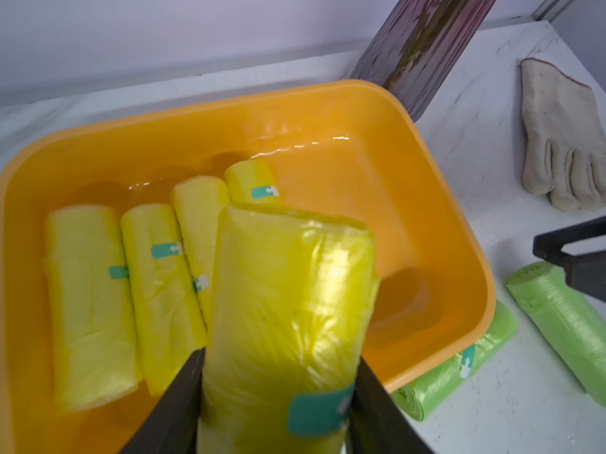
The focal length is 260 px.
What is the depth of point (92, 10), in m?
0.27
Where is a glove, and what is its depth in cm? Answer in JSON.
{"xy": [568, 167], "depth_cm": 35.7}
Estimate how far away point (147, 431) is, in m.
0.06
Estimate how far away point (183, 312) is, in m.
0.19
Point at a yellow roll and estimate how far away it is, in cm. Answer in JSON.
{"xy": [171, 329], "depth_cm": 18.6}
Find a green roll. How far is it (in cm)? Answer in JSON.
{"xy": [545, 304], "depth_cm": 26.3}
